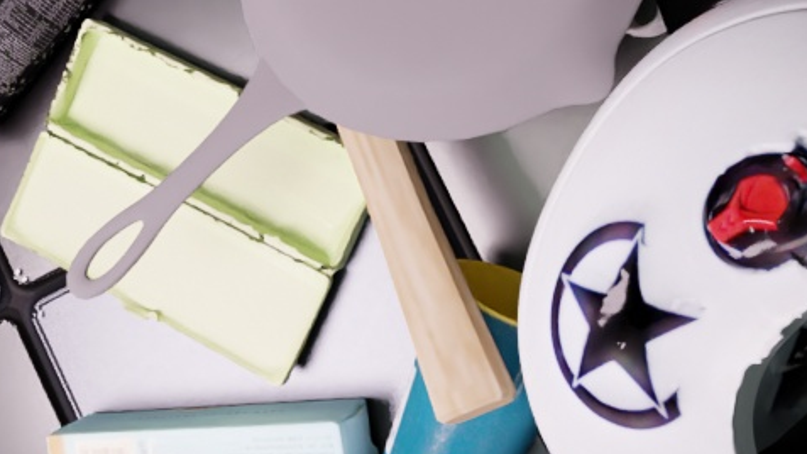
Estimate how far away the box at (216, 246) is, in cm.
83.1
